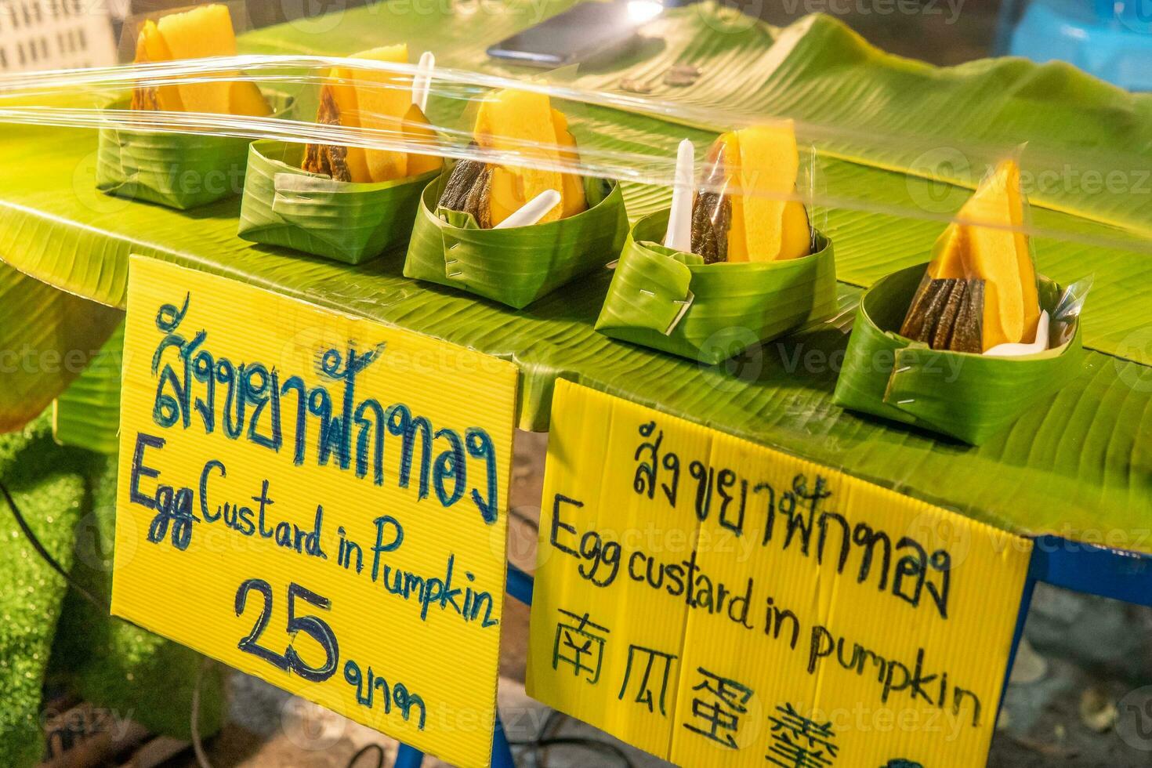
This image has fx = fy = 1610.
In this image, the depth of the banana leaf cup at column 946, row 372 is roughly 27.8 inches.
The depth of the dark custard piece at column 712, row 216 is 30.4 inches.
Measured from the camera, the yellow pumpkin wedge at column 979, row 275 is 28.5 inches away.
